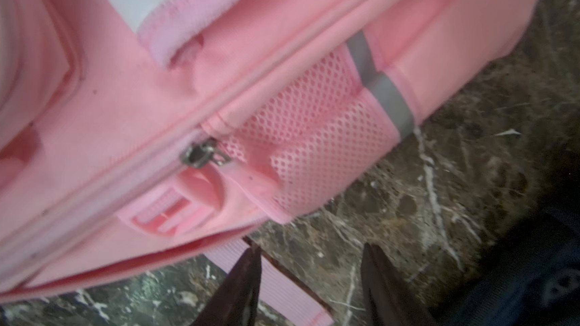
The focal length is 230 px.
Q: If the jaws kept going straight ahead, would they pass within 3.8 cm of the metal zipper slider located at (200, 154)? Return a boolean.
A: false
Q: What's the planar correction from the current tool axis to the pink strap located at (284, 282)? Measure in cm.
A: left: 2.2 cm and down: 8.5 cm
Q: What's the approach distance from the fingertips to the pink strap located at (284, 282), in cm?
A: 4.3 cm
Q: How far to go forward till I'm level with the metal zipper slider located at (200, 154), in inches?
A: 0.4 in
